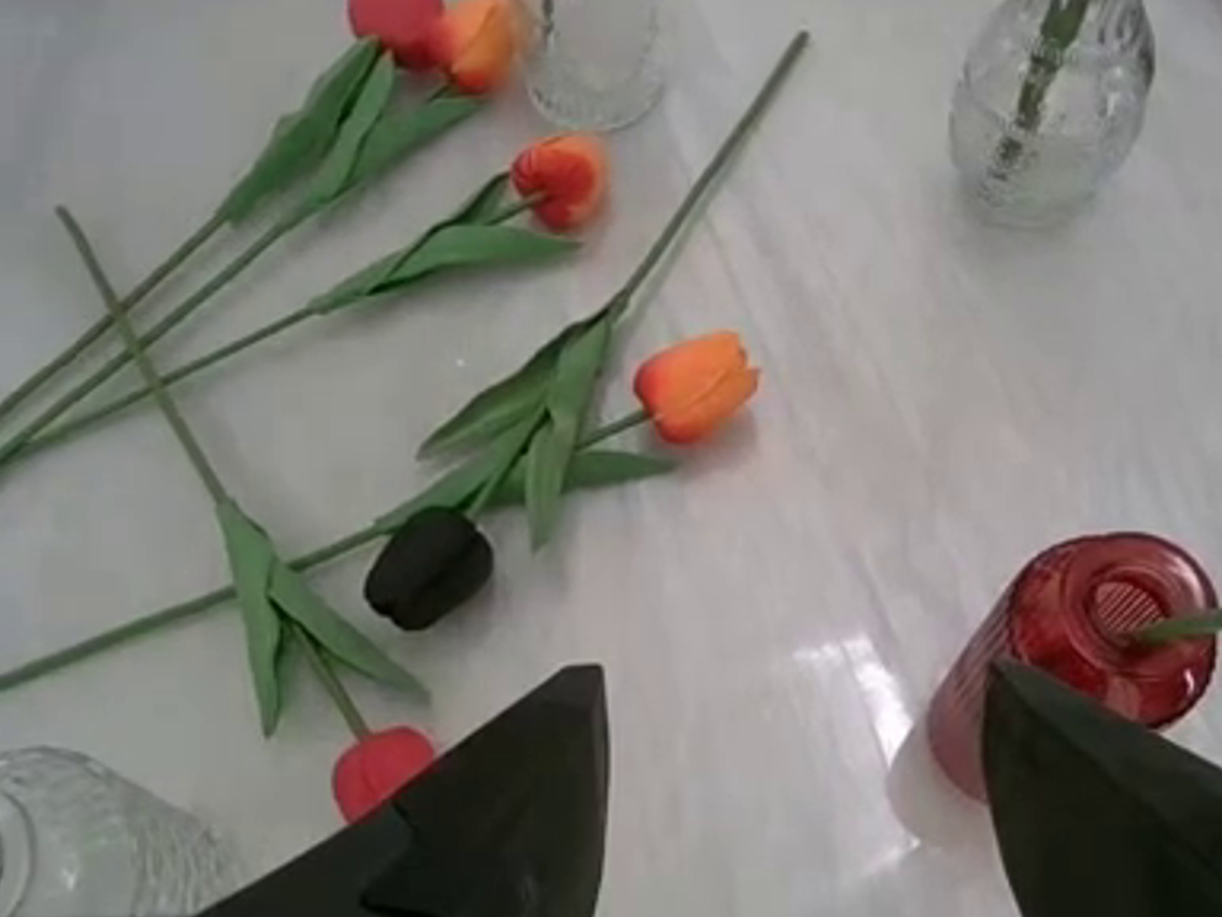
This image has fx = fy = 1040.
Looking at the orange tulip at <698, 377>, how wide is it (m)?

About 0.041 m.

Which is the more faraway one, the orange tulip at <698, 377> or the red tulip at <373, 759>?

The orange tulip.

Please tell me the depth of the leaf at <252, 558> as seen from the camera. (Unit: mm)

About 368 mm.

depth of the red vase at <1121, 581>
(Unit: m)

About 0.241 m.

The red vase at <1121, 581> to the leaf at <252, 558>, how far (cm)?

About 28.7 cm.

